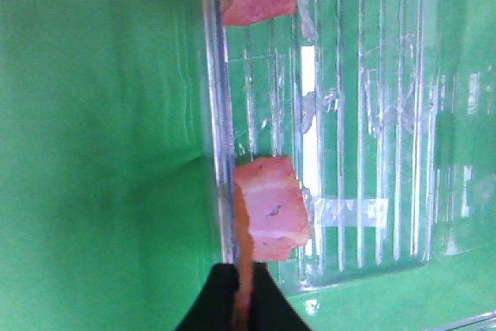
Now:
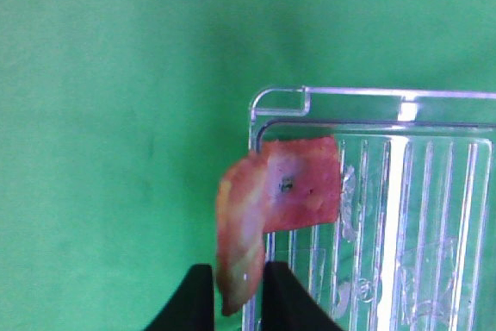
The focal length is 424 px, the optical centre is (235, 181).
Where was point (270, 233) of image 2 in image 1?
[222, 34]
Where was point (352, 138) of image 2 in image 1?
out of view
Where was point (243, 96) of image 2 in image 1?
out of view
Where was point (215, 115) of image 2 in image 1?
out of view
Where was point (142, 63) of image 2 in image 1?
out of view
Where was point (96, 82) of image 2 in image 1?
out of view
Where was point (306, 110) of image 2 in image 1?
out of view
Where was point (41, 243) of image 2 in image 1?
out of view
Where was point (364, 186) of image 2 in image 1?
out of view
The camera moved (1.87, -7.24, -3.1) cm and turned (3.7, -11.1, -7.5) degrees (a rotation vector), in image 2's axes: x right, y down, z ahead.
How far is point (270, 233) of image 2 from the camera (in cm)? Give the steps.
Same point in image 1: (222, 34)
Lens distortion: small
Corrected for the turn = (222, 34) rotated by (-3.7, 11.1, 7.5) degrees = (322, 67)
Disparity in y = 67 - 233 = -166 px
Pixels from centre = 67 - 181 = -114 px
Depth = (focal length * move down - pixels from centre * move ahead) / disparity = (424 * (-7.24) - (-114) * (-3.1)) / (-166) = (-3069.76 - 353.4) / (-166) = -3423.16 / (-166) = 20.6 cm
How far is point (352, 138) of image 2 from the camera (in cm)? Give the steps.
Same point in image 1: out of view, so can't triangulate
Estimated depth ≈ 20.6 cm
